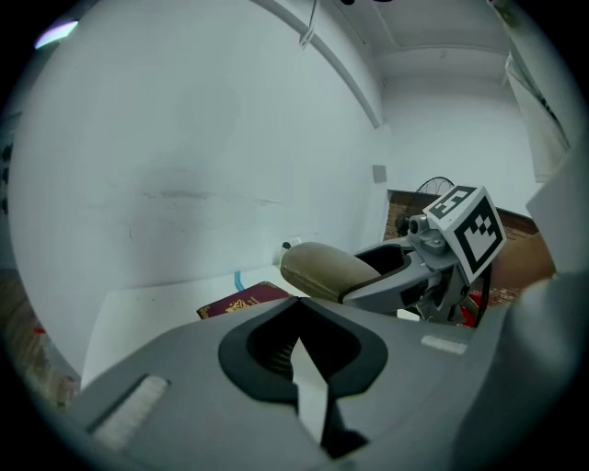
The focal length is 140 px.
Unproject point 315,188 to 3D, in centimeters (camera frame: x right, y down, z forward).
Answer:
(10.2, -24.9, 72.3)

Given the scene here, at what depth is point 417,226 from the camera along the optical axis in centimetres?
13.4

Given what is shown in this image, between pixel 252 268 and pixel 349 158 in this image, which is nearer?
pixel 252 268

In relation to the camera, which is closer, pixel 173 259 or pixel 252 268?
pixel 173 259

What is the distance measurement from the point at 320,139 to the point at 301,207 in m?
0.402

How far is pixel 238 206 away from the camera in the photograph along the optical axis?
0.460m

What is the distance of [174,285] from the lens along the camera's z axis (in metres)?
0.333

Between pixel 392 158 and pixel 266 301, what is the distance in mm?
1844

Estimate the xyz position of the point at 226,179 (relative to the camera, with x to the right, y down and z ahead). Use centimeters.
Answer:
(-22.6, -17.8, 40.9)

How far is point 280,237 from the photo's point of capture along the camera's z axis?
62.4 centimetres

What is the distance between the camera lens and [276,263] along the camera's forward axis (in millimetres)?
638

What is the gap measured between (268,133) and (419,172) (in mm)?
1600

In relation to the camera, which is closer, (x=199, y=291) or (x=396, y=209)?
(x=199, y=291)

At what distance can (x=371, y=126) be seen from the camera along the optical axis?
1156 mm

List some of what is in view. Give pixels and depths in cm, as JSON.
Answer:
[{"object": "case", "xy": [327, 271], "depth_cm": 14.1}]

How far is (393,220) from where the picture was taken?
1.507m

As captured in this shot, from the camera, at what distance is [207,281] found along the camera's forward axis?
41.0 cm

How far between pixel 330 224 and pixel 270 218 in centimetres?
48.6
